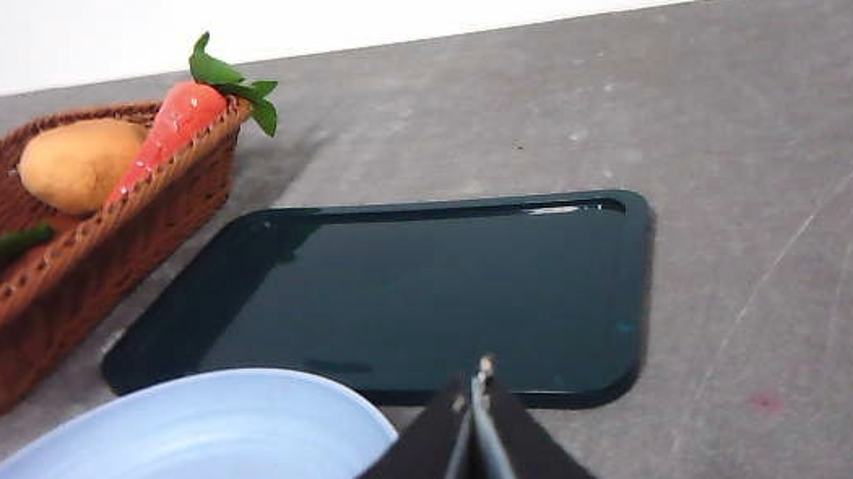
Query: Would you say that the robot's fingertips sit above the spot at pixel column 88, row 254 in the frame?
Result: No
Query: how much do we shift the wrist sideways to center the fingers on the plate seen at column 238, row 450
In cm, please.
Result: Left 9.9 cm
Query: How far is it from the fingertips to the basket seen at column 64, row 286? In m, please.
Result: 0.311 m
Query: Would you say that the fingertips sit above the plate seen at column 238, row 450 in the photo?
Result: Yes
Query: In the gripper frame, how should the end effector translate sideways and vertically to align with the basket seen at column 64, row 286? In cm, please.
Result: Left 20.4 cm, down 7.7 cm
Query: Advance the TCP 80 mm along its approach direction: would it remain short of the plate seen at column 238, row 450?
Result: Yes
